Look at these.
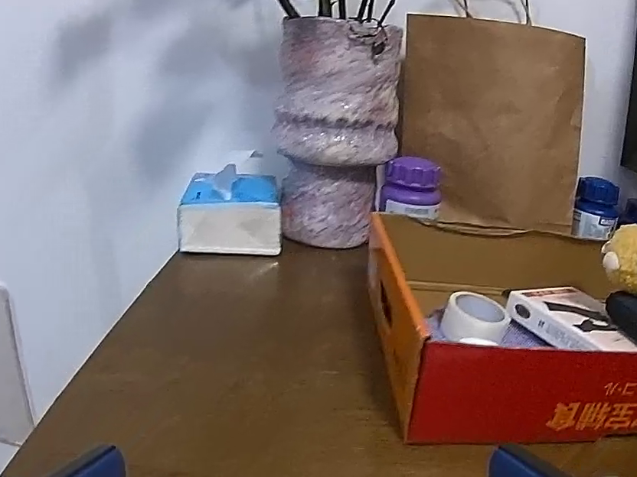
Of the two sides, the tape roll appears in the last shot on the right.
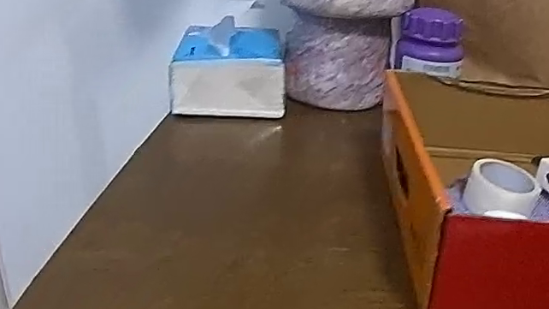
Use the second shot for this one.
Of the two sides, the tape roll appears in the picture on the right.
